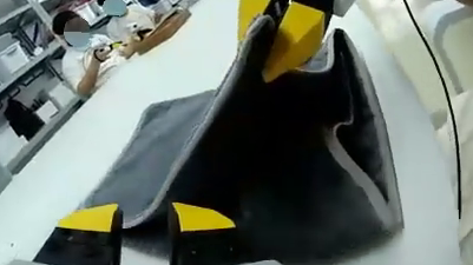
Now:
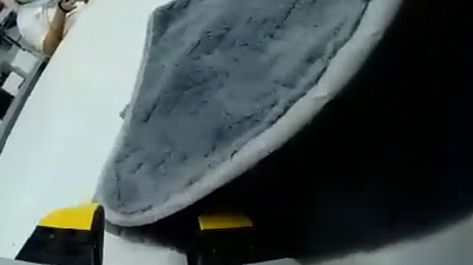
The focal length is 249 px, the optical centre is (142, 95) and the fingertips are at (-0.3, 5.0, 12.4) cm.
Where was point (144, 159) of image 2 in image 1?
[117, 190]
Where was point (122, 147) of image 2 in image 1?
[102, 185]
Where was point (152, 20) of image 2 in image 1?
[146, 112]
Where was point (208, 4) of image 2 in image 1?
[179, 111]
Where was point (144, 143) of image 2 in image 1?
[117, 182]
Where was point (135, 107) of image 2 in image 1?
[115, 165]
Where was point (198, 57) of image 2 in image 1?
[159, 142]
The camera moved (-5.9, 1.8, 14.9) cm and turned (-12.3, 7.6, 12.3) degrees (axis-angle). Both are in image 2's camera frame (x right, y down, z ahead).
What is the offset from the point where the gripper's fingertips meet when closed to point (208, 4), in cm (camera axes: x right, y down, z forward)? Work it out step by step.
Match in image 1: (179, 111)
Lens distortion: too large to triangulate
Depth by eye ~ 22.7 cm
Right of the camera ~ 6.4 cm
Down from the camera ~ -9.0 cm
Offset = (right, down, depth) - fingertips = (6.4, -9.0, 22.7) - (-0.3, 5.0, 12.4) = (6.7, -14.0, 10.3) cm
Would the fingertips close on that exact spot? no
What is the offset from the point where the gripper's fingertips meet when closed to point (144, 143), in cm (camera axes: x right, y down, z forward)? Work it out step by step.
Match in image 1: (117, 182)
Lens distortion: small
With the camera's turn undone = (117, 182) rotated by (12.3, -7.6, -12.3) degrees = (98, 133)
Disparity in x = 98 - 144 = -46 px
Pixels from centre = 98 - 142 = -44 px
Depth = (focal length * move right - pixels from centre * move ahead) / disparity = (249 * (-5.9) - (-44) * 14.9) / (-46) = (-1469.1 - (-655.6)) / (-46) = -813.5 / (-46) = 17.7 cm
Right of the camera = (x - centre x) * depth / focal length = (144 - 142) * 17.7 / 249 = 0.1 cm
Down from the camera = (y - centre y) * depth / focal length = (143 - 95) * 17.7 / 249 = 3.4 cm
Offset = (right, down, depth) - fingertips = (0.1, 3.4, 17.7) - (-0.3, 5.0, 12.4) = (0.4, -1.6, 5.3) cm
Would the fingertips close on that exact spot? no
